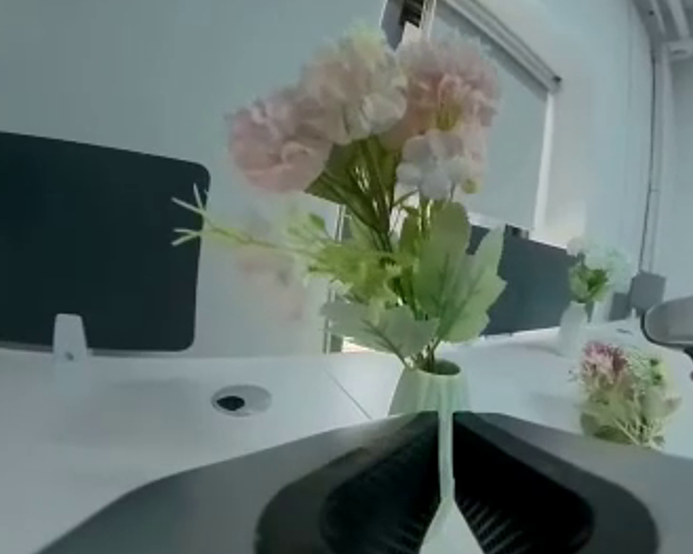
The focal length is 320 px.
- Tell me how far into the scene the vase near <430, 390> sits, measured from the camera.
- Approximately 16.0cm.
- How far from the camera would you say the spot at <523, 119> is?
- Approximately 95.4cm.
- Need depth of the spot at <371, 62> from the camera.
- Approximately 10.2cm.
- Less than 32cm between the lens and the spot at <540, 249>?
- No.
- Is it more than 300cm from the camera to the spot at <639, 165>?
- No.
